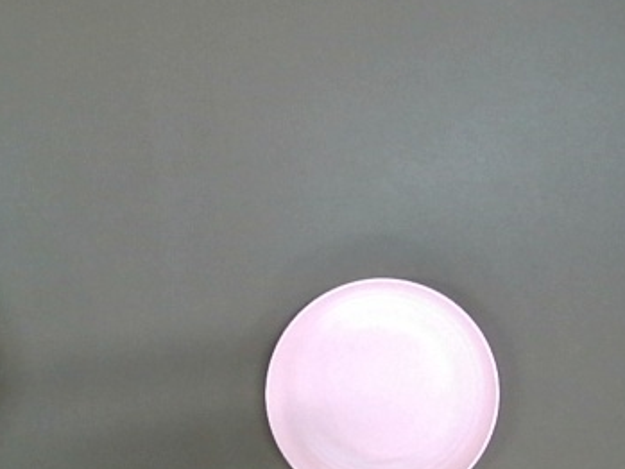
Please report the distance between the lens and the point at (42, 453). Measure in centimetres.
62.3 cm.
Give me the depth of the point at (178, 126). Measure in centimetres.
61.1 cm.
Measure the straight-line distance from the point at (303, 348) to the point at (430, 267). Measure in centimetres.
13.0 cm.
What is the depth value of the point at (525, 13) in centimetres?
58.8 cm.
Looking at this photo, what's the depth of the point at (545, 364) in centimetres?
58.9 cm.
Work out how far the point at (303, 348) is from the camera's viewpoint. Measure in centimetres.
59.1 cm.
